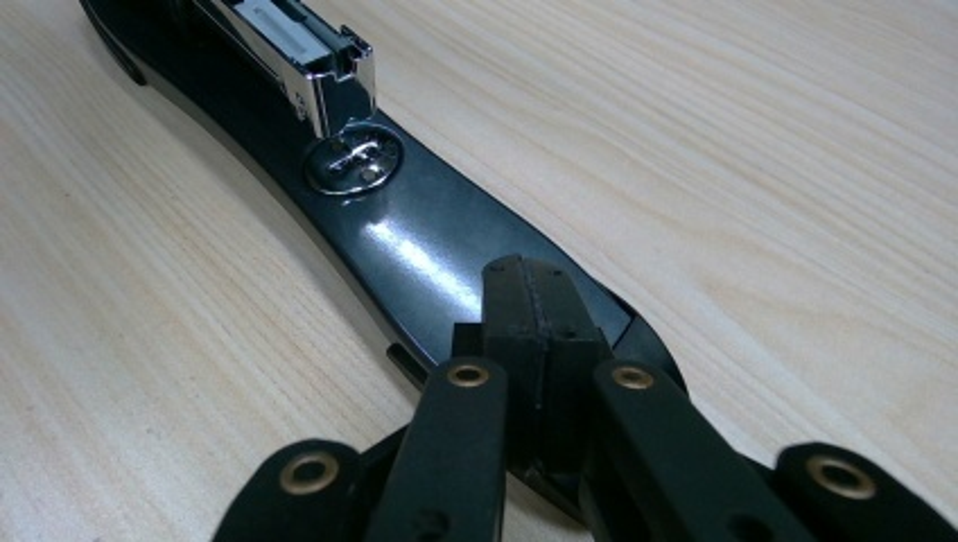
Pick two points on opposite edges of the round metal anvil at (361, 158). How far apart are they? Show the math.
Real span ≈ 2.8 cm
Edges: (309, 184), (398, 140)
Span in pixels = √((398 - 309)² + (184 - 140)²) = 99 px
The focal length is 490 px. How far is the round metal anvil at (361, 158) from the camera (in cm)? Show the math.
Depth = focal length · real span / span in pixels = 490 · 2.8 / 99 = 13.9 cm
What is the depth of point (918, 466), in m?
0.122
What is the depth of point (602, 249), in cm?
14.7
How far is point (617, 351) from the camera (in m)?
0.106
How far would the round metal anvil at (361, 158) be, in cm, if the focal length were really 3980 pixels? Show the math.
Depth = focal length · real span / span in pixels = 3980 · 2.8 / 99 = 112.6 cm
